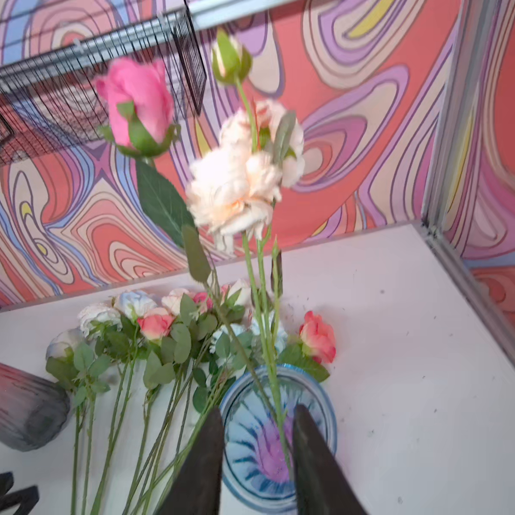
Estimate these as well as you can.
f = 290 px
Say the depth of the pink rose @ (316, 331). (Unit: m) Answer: Looking through the camera, the pink rose @ (316, 331) is about 0.461 metres away.
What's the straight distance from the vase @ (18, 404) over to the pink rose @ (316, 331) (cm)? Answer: The vase @ (18, 404) and the pink rose @ (316, 331) are 48.5 centimetres apart.
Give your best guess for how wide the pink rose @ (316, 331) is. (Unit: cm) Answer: The real-world width of the pink rose @ (316, 331) is close to 5.3 centimetres.
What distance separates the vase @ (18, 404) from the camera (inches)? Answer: From where the picture was taken, the vase @ (18, 404) is about 17.9 inches away.
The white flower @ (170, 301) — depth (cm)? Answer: Along the camera's viewing axis, the white flower @ (170, 301) is 59.7 centimetres out.
